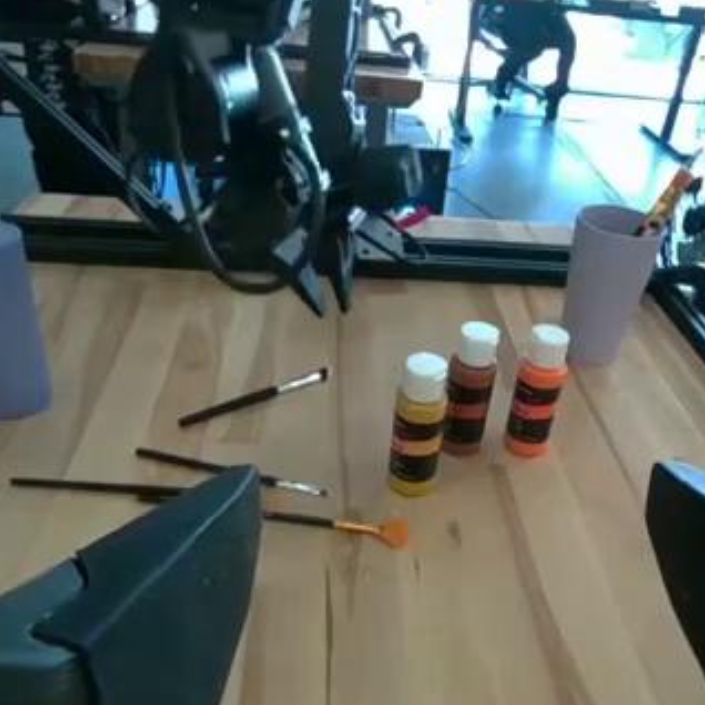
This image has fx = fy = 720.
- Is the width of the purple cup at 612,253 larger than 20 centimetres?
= no
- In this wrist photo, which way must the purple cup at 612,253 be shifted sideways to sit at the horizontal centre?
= left
